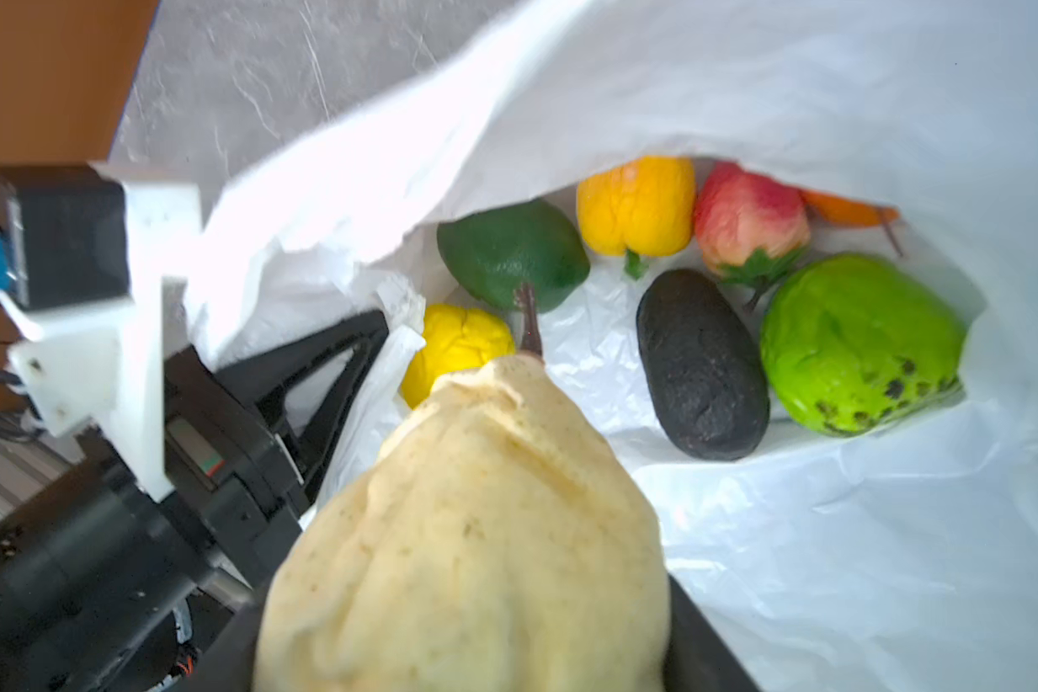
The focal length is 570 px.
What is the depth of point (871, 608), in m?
0.26
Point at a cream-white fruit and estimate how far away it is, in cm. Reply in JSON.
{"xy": [465, 561], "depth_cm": 8.3}
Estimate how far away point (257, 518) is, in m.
0.19
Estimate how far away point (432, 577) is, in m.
0.08
